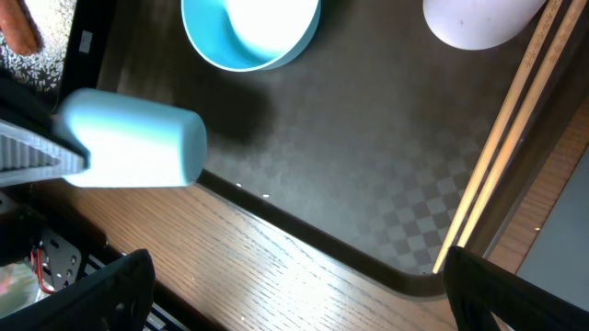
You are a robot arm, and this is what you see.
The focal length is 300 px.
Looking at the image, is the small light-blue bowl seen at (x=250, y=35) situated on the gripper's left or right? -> Left.
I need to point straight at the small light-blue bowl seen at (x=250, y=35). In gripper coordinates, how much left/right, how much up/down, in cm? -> Left: 4.0 cm; up: 6.5 cm.
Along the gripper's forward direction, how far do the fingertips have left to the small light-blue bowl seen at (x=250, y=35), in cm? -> 23.0 cm.
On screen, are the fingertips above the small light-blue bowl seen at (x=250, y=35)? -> No.
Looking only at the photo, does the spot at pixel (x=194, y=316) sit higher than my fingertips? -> No.
